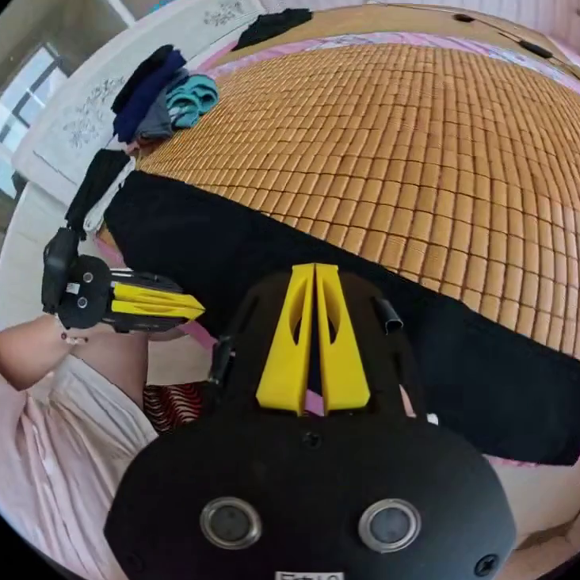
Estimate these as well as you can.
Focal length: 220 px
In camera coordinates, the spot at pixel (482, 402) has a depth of 157 mm.
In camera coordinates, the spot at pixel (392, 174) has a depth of 262 mm.
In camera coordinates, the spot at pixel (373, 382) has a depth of 63 mm.
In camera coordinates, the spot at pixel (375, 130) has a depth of 298 mm.
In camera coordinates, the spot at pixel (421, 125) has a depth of 264 mm.
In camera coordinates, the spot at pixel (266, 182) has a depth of 353 mm.
